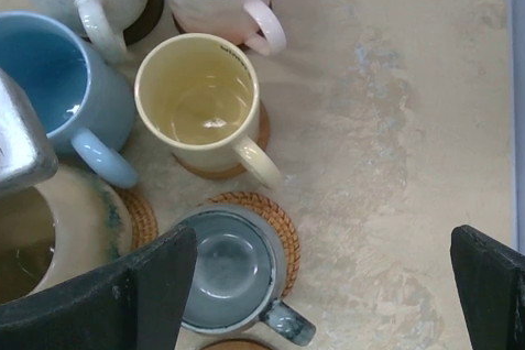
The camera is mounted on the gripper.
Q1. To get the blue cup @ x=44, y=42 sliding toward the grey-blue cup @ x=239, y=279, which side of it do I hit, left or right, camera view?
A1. Left.

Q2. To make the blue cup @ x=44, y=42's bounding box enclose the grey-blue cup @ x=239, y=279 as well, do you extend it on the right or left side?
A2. Right.

